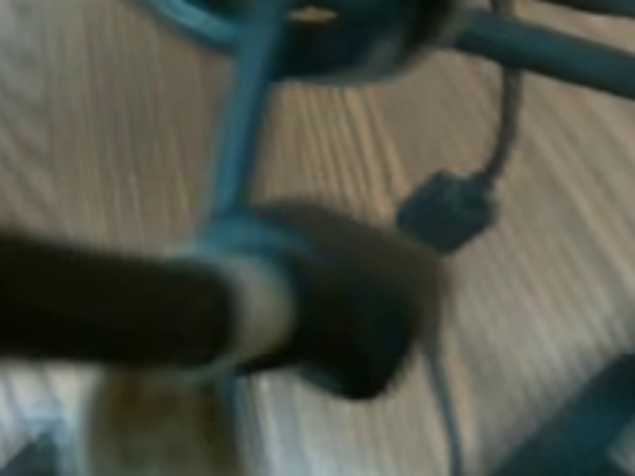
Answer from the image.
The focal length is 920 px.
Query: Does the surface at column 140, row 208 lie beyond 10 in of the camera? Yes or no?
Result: yes
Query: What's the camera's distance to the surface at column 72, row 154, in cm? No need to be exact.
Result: approx. 46 cm
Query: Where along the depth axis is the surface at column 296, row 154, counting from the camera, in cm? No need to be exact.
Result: approx. 44 cm
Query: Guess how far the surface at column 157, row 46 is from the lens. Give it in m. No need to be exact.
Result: approx. 0.48 m
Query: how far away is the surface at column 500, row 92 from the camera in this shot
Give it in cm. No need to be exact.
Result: approx. 43 cm
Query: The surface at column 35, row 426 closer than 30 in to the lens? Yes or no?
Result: yes
